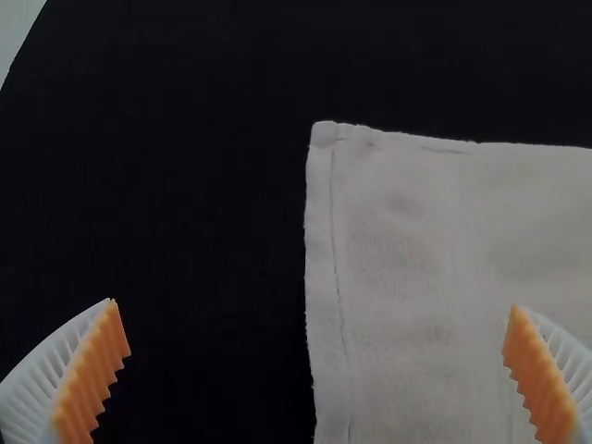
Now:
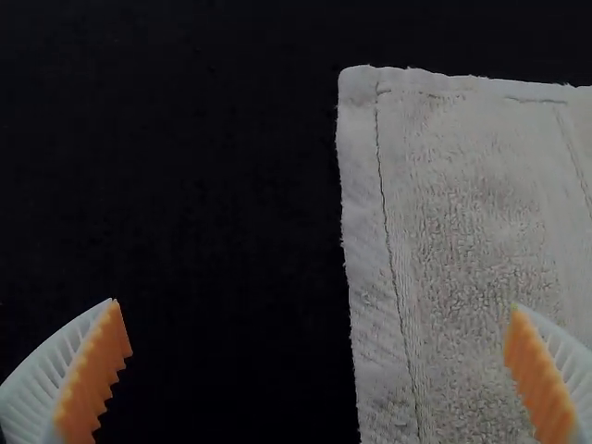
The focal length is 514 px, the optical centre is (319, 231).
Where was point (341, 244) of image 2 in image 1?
[304, 228]
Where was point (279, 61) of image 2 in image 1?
[274, 113]
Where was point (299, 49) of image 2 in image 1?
[287, 106]
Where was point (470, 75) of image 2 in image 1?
[398, 132]
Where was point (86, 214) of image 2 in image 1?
[141, 196]
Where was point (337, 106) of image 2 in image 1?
[309, 146]
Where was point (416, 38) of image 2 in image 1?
[367, 105]
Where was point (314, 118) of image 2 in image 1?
[294, 153]
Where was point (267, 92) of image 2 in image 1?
[265, 133]
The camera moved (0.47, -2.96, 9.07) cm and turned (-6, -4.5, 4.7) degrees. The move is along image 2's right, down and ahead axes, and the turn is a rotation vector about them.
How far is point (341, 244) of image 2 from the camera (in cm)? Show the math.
Match in image 1: (304, 228)
Lens distortion: small
Corrected for the turn = (304, 228) rotated by (6, 4.5, -4.7) degrees = (342, 174)
Parallax in y = 174 - 244 = -70 px
Pixels from centre = 174 - 231 = -57 px
Depth = (focal length × move down - pixels from centre × move ahead) / parallax = (514 × (-2.96) - (-57) × 9.07) / (-70) = (-1521.44 - (-516.99)) / (-70) = -1004.45 / (-70) = 14.3 cm
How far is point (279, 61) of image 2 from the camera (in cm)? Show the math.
Match in image 1: (274, 113)
Lens distortion: too large to triangulate
Estimated depth ≈ 17.5 cm
